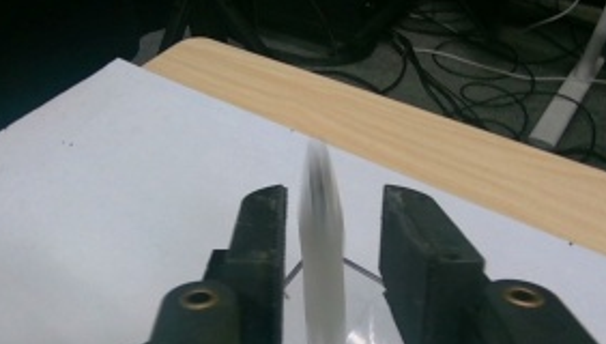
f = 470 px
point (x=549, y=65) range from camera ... 149.7 centimetres.
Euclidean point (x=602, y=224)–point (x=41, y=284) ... 35.0 centimetres.
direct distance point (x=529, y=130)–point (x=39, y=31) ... 122.6 centimetres.
